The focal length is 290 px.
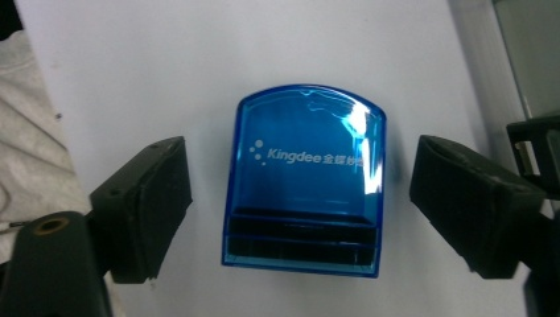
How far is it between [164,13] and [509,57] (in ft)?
0.42

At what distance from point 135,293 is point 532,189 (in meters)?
0.13

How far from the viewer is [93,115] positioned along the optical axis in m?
0.11

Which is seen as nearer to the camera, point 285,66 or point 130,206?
point 130,206

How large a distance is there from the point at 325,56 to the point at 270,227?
0.07 metres

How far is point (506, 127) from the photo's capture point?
0.10 meters

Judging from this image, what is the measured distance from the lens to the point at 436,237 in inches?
4.27

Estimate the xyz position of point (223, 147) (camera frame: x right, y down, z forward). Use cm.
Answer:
(-2.1, -0.4, 11.0)

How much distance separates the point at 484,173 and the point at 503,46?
0.07 metres

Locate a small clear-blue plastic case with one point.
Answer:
[304,178]

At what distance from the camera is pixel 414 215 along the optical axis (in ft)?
0.35

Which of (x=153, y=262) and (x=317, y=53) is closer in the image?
(x=153, y=262)

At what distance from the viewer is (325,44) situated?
10.7cm

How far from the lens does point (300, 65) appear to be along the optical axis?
0.353 ft

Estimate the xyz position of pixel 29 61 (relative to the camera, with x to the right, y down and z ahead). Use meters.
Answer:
(-0.195, -0.076, 0.223)

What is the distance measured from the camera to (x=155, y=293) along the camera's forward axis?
11.2cm

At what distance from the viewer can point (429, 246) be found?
0.357 ft
